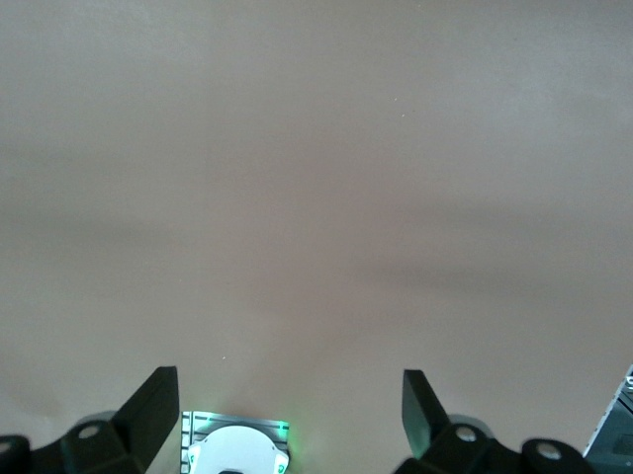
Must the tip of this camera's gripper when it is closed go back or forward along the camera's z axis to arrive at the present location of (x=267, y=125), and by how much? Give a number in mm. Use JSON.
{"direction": "forward", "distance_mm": 357}

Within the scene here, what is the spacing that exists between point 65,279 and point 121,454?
612mm

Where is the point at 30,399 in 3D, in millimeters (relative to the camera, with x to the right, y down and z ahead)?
(-520, 290, 683)

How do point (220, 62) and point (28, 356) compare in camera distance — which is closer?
point (220, 62)

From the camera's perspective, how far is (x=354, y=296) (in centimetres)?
61.4

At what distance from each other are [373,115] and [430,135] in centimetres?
8.5

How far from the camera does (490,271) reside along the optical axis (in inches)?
23.63

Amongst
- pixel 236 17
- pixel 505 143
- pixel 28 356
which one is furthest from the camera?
pixel 28 356

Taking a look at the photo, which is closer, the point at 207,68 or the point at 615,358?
the point at 207,68

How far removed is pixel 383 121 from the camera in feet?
1.707

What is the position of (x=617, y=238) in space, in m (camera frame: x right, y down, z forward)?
(0.459, 0.000, 0.582)

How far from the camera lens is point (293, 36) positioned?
0.482 m

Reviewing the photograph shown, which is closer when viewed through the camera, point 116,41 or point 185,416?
point 116,41

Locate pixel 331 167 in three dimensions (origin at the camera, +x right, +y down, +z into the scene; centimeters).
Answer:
(1.8, -10.1, 54.1)

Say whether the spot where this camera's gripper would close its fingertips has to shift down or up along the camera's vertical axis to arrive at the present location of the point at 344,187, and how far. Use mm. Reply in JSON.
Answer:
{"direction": "up", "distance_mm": 134}

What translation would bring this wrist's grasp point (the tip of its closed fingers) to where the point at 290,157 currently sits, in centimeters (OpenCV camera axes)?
(-2.9, -17.3, 37.2)

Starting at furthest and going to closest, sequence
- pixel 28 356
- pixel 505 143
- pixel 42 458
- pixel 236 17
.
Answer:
1. pixel 28 356
2. pixel 505 143
3. pixel 236 17
4. pixel 42 458

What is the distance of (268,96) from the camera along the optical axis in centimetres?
50.7

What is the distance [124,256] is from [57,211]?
0.112 meters

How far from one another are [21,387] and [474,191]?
0.834m

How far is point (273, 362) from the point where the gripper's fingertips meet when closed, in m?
0.523

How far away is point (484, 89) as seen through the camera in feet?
1.660

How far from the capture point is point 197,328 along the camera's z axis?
2.077ft

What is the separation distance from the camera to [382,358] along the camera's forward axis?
25.90 inches

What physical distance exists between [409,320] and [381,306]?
0.183 feet

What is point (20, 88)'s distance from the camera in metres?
0.501

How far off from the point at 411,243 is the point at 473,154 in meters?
0.154
